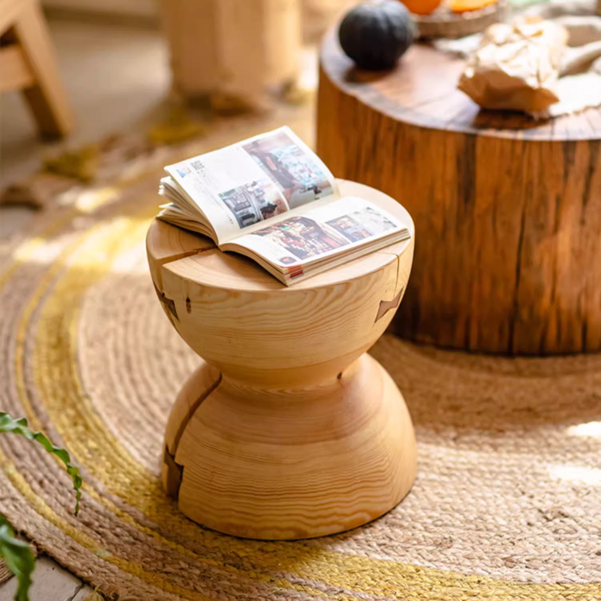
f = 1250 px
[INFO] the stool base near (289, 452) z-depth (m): 1.57
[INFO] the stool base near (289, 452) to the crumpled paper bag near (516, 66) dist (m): 0.65
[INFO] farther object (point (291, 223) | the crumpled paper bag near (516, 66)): crumpled paper bag near (516, 66)
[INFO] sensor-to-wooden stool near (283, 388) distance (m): 1.56
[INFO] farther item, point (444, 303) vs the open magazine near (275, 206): point (444, 303)
